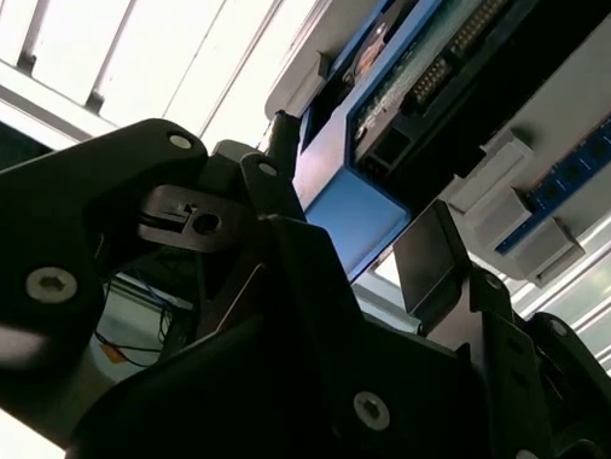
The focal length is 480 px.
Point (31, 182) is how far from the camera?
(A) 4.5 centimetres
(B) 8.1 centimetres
(B) 8.1 centimetres
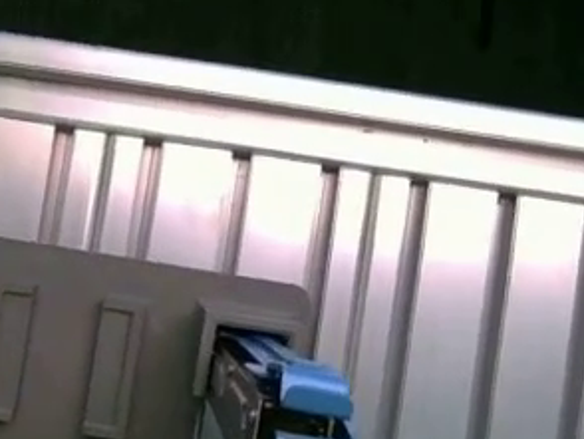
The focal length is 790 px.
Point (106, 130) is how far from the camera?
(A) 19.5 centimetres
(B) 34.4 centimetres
(B) 34.4 centimetres
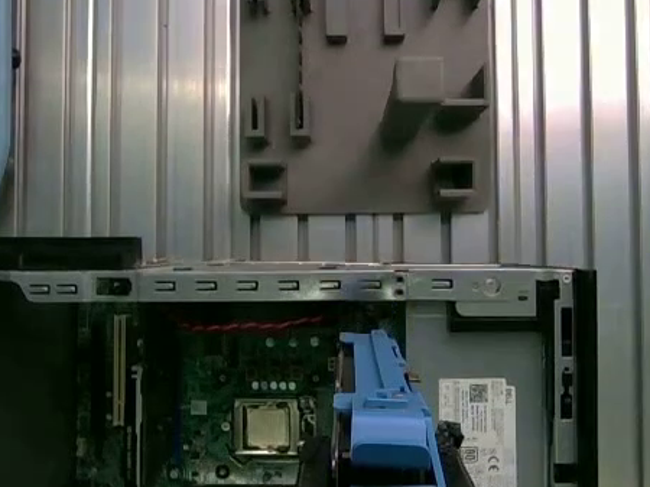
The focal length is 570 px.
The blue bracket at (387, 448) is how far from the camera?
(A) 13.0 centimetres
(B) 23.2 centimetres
(A) 13.0 centimetres
